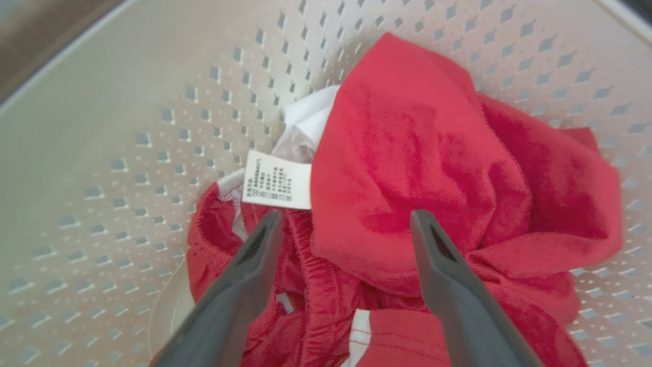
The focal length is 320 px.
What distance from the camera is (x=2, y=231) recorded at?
0.102 m

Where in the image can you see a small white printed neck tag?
(276,180)

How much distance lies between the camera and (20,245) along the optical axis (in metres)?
0.110

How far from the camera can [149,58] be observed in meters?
0.118

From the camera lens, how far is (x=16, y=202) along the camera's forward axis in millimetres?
102

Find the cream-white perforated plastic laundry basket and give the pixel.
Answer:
(120, 159)

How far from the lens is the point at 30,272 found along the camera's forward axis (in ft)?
0.385

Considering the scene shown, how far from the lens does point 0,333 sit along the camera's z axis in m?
0.111
